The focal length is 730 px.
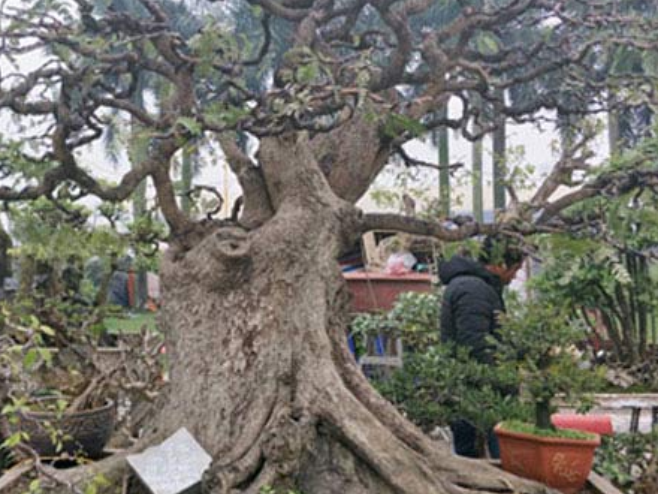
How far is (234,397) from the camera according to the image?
336 cm

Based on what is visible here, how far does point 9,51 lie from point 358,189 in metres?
2.03

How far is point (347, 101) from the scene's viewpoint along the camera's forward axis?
3.13m

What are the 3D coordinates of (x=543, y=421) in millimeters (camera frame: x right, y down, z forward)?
(1016, 829, 3574)

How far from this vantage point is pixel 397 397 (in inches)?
166

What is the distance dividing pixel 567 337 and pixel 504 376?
424 mm

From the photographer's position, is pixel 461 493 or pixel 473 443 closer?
pixel 461 493

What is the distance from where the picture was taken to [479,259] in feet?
14.2

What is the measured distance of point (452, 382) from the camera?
159 inches

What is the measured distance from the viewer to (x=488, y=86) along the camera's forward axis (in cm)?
400

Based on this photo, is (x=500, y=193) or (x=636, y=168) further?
(x=500, y=193)

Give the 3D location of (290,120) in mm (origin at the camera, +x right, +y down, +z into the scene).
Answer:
(-158, -518, 2999)

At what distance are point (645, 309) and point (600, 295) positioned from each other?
423 millimetres

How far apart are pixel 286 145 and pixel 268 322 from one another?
998 mm

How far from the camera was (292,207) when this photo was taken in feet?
12.4

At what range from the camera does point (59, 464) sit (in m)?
3.87

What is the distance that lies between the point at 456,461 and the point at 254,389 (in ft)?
3.40

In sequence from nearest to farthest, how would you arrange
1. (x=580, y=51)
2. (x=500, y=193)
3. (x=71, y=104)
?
(x=71, y=104) → (x=580, y=51) → (x=500, y=193)

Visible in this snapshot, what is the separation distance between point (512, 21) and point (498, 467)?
2.43m

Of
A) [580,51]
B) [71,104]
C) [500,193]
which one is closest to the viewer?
[71,104]

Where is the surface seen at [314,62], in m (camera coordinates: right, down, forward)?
(-0.06, -0.74, 2.92)

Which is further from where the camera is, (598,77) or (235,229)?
(598,77)

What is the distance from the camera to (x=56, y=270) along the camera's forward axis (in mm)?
7314
